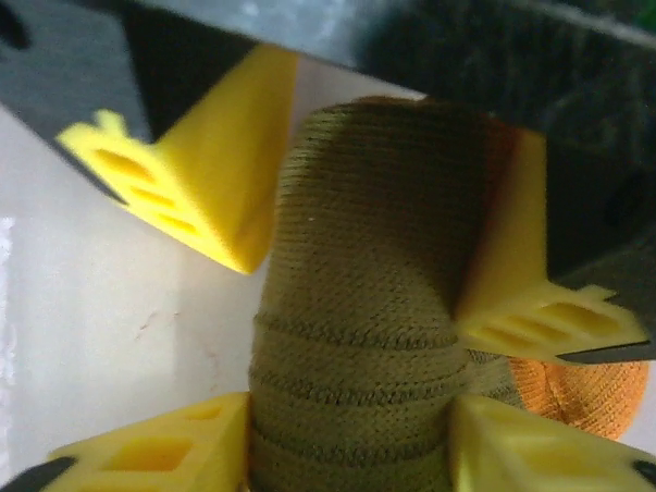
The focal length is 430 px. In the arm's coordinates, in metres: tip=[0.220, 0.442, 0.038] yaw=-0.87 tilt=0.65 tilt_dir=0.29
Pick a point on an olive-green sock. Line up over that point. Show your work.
Olive-green sock: at (359, 359)
Going straight down, the gripper lands at: (352, 414)
Error right in the picture ≈ -0.004 m
Error up in the picture ≈ 0.014 m
Picture right, in the arm's axes = (cos(yaw), sin(yaw)) = (cos(-0.87), sin(-0.87)) = (0.645, -0.764)
Picture up, in the arm's axes = (-sin(yaw), cos(yaw)) = (0.764, 0.645)
Move = error right * picture right + error up * picture up = -0.004 * (0.645, -0.764) + 0.014 * (0.764, 0.645) = (0.008, 0.012) m
Goal = tip + move = (0.220, 0.442) + (0.008, 0.012) = (0.228, 0.454) m
Distance to move = sqrt(0.008^2 + 0.012^2) = 0.014 m
Lined up already (within 0.02 m)? 0.014 < 0.02, so yes
